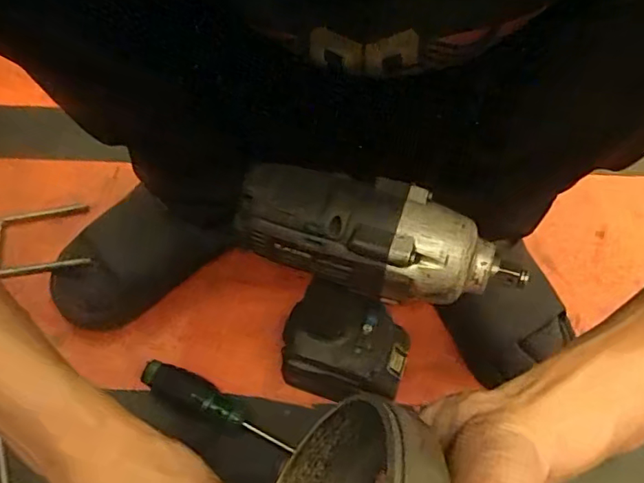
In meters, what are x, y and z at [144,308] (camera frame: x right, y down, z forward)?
(-0.188, 0.071, 0.551)

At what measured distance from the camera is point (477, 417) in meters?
0.246

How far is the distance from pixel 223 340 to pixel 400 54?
1.221 feet

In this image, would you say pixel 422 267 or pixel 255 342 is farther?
pixel 255 342

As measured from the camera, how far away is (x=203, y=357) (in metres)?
0.537

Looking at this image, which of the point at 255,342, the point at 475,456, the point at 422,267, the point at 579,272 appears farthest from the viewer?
the point at 579,272

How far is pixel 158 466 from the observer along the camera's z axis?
0.816ft

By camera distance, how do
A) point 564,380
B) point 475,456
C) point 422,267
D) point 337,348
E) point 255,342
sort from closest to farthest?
point 475,456 < point 564,380 < point 422,267 < point 337,348 < point 255,342

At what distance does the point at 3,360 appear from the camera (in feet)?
0.841

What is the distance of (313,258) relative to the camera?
327 millimetres

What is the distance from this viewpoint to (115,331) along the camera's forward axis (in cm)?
53.8

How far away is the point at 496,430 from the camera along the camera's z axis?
232mm

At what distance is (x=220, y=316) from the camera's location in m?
0.552

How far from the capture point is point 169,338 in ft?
1.774

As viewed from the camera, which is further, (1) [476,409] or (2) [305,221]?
(2) [305,221]

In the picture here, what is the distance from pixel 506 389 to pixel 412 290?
3.09 inches

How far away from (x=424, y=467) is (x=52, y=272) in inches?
17.64

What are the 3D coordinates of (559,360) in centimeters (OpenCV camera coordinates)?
(12.2, 6.1, 26.6)

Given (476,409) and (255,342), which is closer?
(476,409)

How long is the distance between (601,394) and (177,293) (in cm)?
43.1

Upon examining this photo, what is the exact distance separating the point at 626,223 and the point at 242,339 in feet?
1.585

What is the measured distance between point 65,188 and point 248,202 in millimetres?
407

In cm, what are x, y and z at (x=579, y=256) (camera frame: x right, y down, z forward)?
(30.5, 1.7, 61.4)
